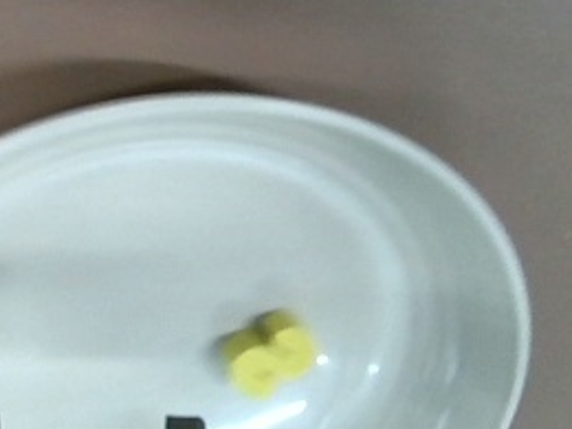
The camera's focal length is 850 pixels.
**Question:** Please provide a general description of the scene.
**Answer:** A pale, glossy plate rests on a brownish surface and extends beyond the edges of the view. A small yellow object with rounded lobes lies on it, and a small dark item is partly visible at the bottom edge. The image is somewhat blurry, and bright reflections appear on the plate.

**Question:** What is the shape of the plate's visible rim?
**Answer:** Curved, rounded outline

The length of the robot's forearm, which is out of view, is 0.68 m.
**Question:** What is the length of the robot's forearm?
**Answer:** The length of the robot's forearm is 0.68 m.

**Question:** If you measured from the camera, would point (x=166, y=306) or point (x=559, y=320) be closer?
**Answer:** Point (x=166, y=306)

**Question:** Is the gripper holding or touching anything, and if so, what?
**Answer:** The gripper does not appear to be holding or touching anything in view.

